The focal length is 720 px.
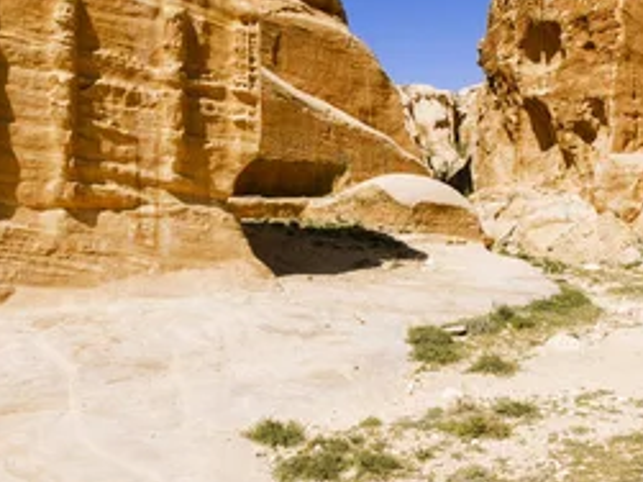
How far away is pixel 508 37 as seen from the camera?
2790 cm

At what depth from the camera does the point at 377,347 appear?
9.07 m

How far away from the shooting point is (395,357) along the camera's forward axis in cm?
874

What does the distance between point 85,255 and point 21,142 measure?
191cm

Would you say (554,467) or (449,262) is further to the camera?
(449,262)

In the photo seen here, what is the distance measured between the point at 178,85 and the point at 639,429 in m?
8.57

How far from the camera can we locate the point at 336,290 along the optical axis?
12.0 metres

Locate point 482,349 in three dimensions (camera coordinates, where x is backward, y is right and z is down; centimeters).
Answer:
(-903, 202, 132)

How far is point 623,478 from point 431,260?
1023 cm

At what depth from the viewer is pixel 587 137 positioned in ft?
80.5

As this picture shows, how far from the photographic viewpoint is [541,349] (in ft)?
29.0

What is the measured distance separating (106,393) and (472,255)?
995cm

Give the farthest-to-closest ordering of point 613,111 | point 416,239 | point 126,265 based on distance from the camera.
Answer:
point 613,111, point 416,239, point 126,265

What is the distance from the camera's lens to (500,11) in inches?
1128

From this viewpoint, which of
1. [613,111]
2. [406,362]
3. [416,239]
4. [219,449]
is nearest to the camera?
[219,449]

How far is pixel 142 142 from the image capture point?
11559 millimetres

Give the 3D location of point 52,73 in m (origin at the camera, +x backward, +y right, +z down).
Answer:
(-10.98, -4.03, -2.56)

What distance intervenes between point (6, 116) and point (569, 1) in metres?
20.1

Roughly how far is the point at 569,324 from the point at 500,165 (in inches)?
796

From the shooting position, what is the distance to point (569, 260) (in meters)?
21.8

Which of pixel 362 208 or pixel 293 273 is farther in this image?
pixel 362 208

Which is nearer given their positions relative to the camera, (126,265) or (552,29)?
(126,265)

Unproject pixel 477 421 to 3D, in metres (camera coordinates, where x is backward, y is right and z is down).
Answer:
(-6.22, 1.34, 1.51)
